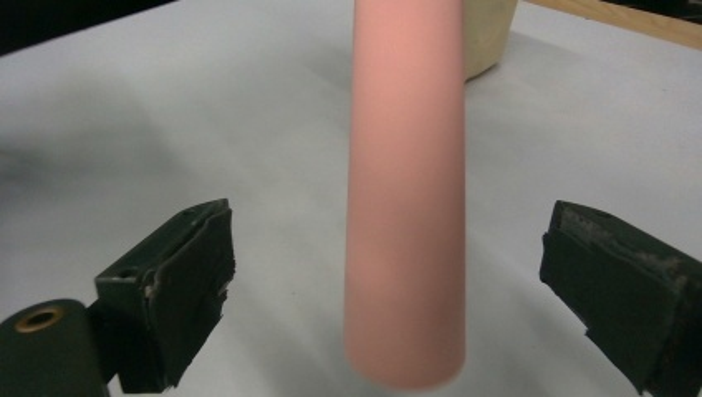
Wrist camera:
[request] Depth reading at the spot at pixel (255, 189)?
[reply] about 0.230 m
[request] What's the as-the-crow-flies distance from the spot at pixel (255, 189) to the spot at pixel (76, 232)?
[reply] about 0.112 m
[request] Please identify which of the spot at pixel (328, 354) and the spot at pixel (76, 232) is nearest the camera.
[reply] the spot at pixel (328, 354)
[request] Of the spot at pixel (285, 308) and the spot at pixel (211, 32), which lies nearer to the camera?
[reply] the spot at pixel (285, 308)
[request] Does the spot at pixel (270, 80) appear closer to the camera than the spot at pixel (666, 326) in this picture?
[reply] no
